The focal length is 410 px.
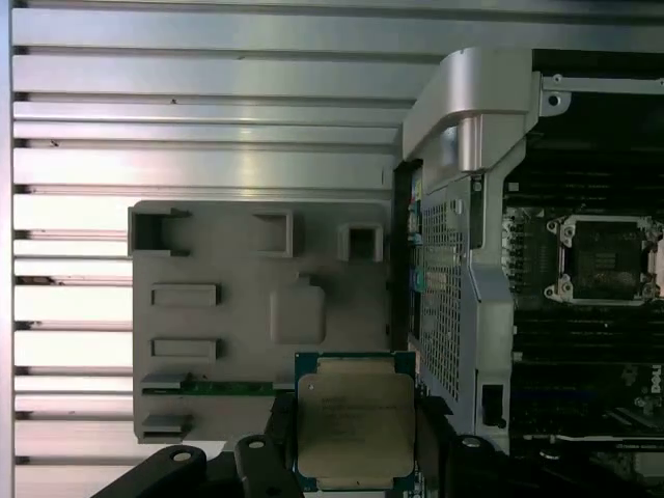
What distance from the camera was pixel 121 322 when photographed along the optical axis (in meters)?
0.354

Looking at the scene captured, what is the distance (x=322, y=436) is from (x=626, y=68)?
0.212 metres

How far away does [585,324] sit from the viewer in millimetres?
344

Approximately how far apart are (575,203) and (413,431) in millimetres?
280

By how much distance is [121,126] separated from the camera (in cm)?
35.1

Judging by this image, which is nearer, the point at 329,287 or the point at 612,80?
the point at 612,80

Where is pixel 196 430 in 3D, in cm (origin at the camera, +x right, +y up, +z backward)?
(-11.5, -15.1, -35.2)

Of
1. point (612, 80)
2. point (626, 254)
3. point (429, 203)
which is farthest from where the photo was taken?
point (626, 254)

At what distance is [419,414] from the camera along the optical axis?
0.144m

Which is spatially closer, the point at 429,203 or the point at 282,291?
the point at 282,291

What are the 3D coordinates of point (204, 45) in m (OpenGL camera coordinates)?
(-0.108, 0.180, -0.350)

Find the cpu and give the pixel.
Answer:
(355,420)

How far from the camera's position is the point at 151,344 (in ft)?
1.112

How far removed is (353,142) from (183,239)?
16.7 centimetres

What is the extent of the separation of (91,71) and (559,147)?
0.402 metres

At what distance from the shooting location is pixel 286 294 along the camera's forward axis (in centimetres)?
21.5

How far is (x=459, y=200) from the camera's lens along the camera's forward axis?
0.220 metres

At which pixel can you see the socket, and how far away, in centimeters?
(607, 260), 34.1 centimeters

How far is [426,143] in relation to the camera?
25.1cm
